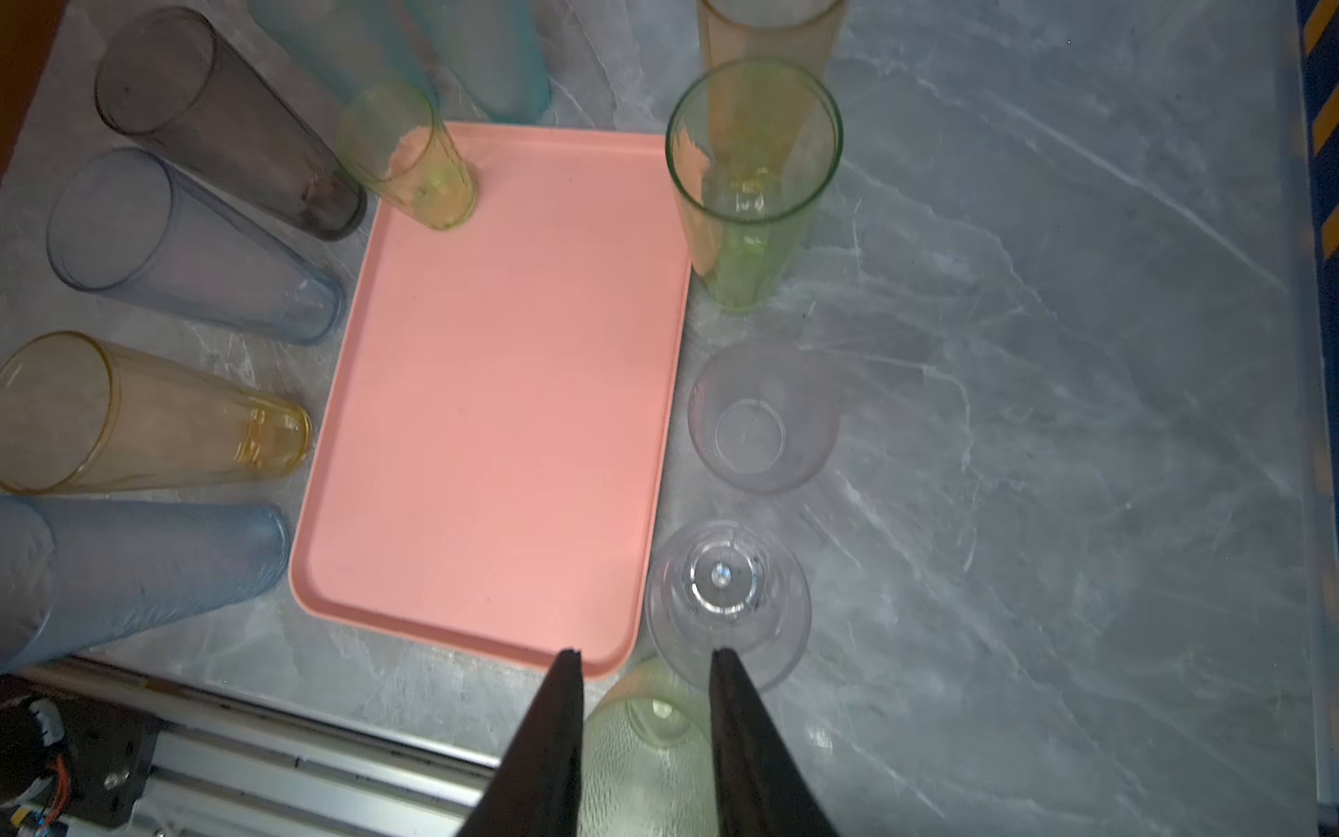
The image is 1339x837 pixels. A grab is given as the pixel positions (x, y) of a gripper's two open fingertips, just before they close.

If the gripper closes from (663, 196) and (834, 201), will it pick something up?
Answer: Yes

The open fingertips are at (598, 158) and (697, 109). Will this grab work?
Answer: No

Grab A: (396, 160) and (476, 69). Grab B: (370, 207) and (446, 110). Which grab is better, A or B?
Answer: B

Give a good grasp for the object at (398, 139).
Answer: [[363, 201], [453, 113]]

